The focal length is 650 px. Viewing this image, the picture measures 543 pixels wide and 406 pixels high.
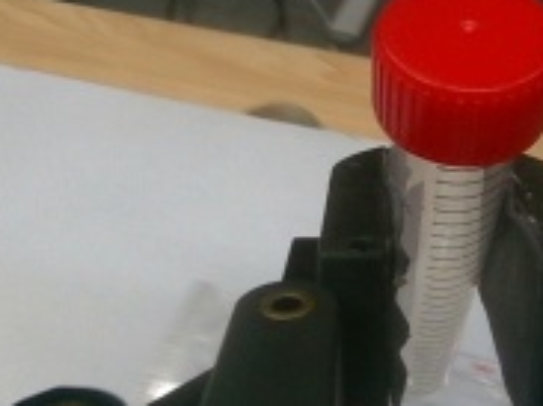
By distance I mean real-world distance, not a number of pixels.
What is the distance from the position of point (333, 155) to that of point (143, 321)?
4.99 inches

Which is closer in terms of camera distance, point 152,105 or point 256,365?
point 256,365

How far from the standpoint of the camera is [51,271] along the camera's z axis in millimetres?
301

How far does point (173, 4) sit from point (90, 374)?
1.455 m

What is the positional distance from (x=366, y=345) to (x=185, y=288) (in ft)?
0.720

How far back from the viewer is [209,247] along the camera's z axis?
0.304m

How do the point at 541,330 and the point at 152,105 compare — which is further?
the point at 152,105

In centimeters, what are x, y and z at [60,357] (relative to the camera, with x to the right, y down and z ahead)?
(-8.1, 6.0, 27.2)

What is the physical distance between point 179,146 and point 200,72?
0.300ft

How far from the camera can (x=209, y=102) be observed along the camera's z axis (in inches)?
15.88

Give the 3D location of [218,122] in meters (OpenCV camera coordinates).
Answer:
(-0.028, -0.044, 0.361)

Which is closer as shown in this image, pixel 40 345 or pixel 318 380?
pixel 318 380

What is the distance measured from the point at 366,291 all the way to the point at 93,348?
220mm

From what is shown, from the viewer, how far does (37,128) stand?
1.194 feet

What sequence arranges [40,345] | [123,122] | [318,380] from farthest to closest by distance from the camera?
[123,122] → [40,345] → [318,380]

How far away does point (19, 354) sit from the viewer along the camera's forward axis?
0.275m

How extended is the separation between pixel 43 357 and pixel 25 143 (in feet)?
0.427

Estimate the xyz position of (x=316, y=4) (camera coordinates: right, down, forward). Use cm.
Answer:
(11.3, -49.3, 157.9)

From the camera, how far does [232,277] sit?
0.957 feet

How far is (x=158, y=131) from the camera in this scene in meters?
0.358

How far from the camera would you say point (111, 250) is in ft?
1.006

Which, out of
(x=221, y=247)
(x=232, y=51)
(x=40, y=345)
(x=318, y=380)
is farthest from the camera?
(x=232, y=51)

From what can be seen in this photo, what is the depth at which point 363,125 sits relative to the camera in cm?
38.0
